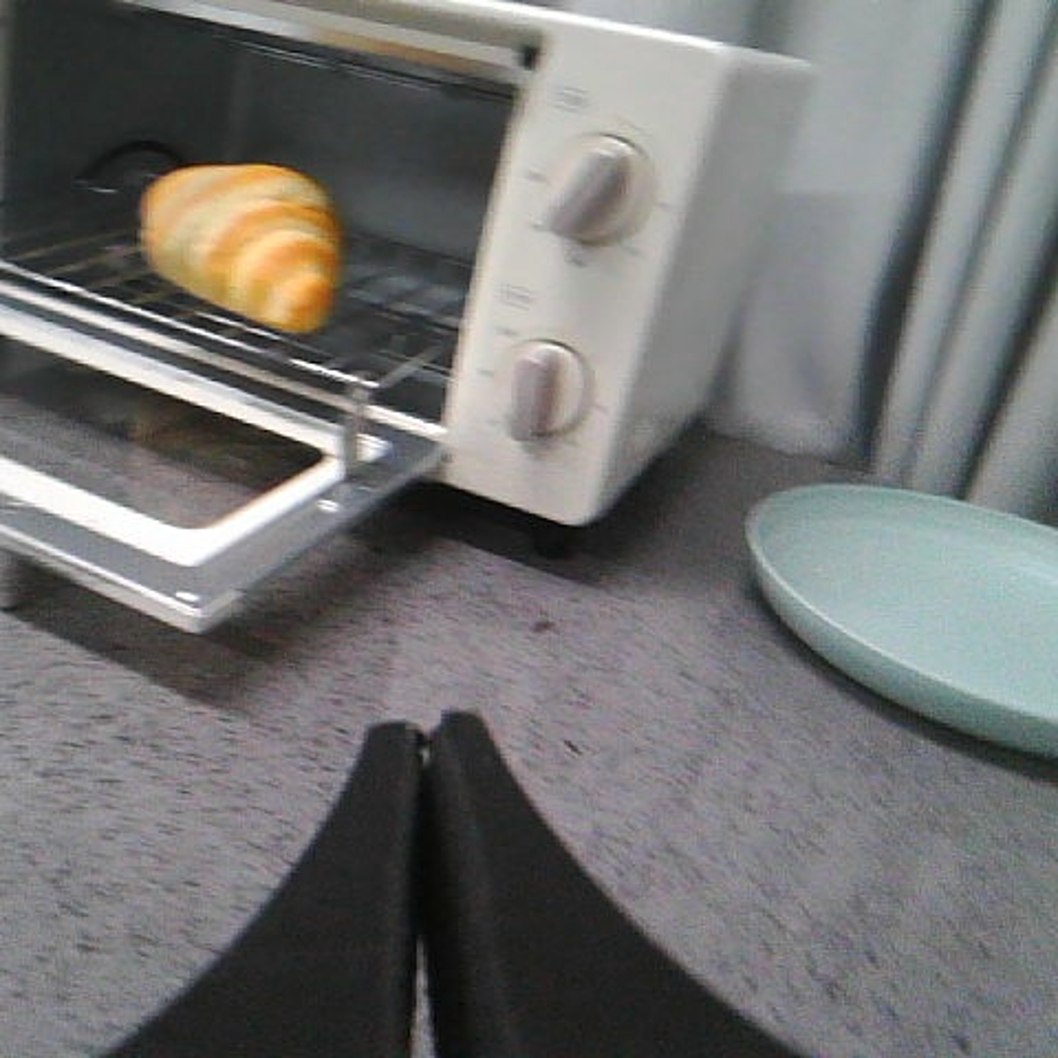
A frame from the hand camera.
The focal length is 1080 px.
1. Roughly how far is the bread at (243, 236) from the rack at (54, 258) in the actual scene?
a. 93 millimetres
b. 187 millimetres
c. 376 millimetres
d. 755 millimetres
b. 187 millimetres
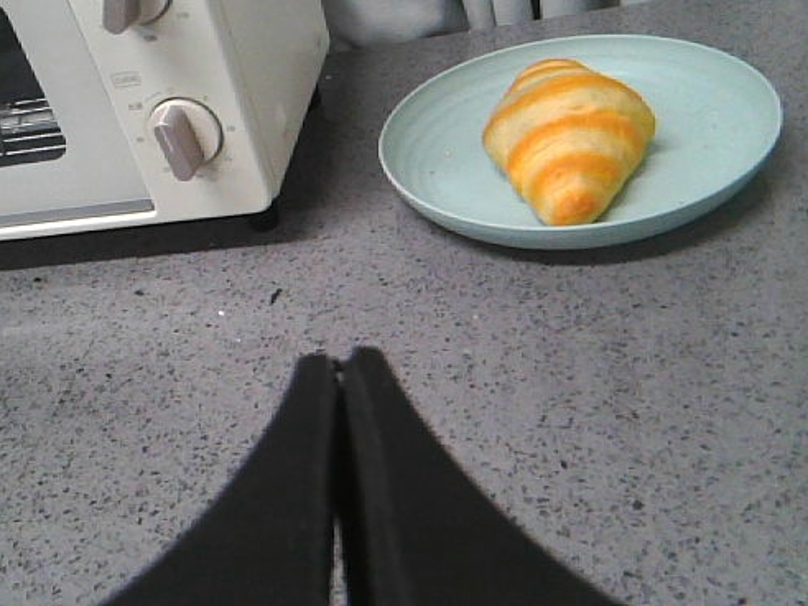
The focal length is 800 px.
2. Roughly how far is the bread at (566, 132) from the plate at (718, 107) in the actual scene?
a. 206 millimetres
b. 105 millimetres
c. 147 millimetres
b. 105 millimetres
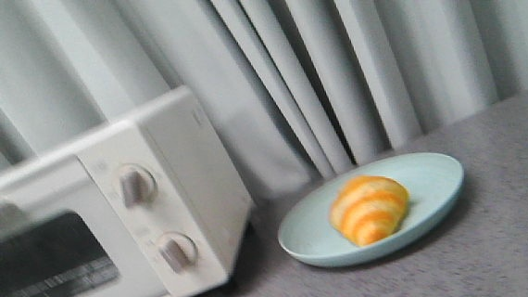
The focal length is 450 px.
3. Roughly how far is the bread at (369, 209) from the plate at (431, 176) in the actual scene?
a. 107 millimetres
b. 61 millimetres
a. 107 millimetres
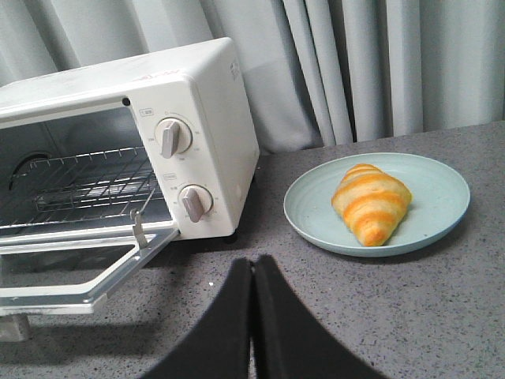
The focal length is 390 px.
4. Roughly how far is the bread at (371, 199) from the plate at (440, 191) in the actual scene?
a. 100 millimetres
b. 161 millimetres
a. 100 millimetres
